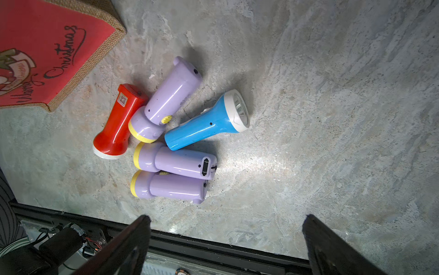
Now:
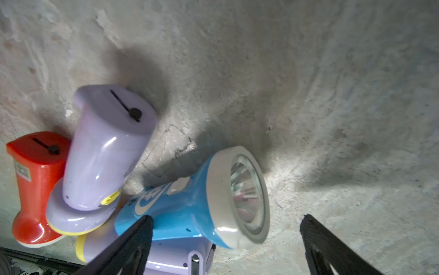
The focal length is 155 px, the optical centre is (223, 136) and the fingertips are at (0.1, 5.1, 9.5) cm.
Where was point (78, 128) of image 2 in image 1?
[171, 72]
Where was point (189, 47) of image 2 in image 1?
[223, 48]
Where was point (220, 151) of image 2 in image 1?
[230, 91]
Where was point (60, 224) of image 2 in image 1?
[139, 127]
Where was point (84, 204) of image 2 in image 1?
[155, 117]
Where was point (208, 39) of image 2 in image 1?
[231, 46]
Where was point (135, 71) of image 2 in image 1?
[196, 56]
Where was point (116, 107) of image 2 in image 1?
[189, 66]
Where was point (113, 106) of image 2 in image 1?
[189, 65]
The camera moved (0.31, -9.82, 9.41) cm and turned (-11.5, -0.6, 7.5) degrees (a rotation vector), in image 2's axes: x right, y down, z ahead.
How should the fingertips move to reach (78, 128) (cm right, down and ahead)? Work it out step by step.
In image 1: (171, 72)
Lens distortion: small, but non-square pixels can throw off triangulation
Depth ≈ 8.2 cm
Right of the camera = (x − centre x) × depth / focal length = (78 − 223) × 8.2 / 155 = -7.7 cm
Down from the camera = (y − centre y) × depth / focal length = (128 − 136) × 8.2 / 155 = -0.4 cm
From the fingertips = (right, down, depth) − fingertips = (-7.7, -0.4, 8.2) − (0.1, 5.1, 9.5) = (-7.8, -5.5, -1.3) cm
Is that point where the fingertips would close? no
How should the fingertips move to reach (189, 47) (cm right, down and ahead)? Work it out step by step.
In image 1: (223, 48)
Lens distortion: small, but non-square pixels can throw off triangulation
Depth ≈ 8.1 cm
Right of the camera ≈ -1.8 cm
Down from the camera ≈ -4.3 cm
From the fingertips = (right, down, depth) − fingertips = (-1.8, -4.3, 8.1) − (0.1, 5.1, 9.5) = (-1.9, -9.4, -1.4) cm
Is that point where the fingertips would close? no
